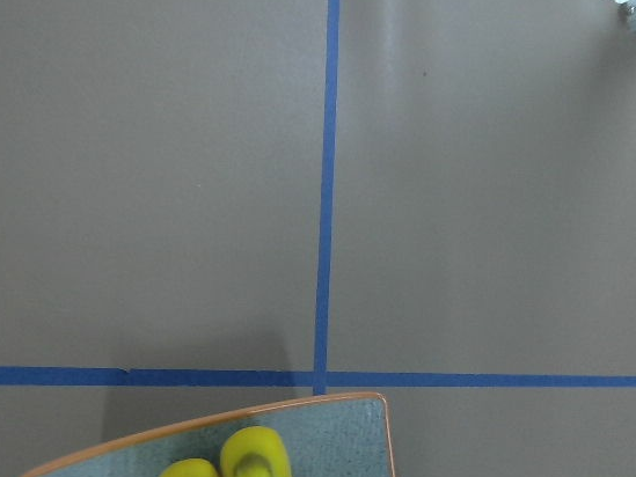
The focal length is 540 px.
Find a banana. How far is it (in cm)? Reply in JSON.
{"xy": [256, 467], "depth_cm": 23.4}
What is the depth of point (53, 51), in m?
0.331
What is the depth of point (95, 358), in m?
0.317
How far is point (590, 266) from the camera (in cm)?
50.7
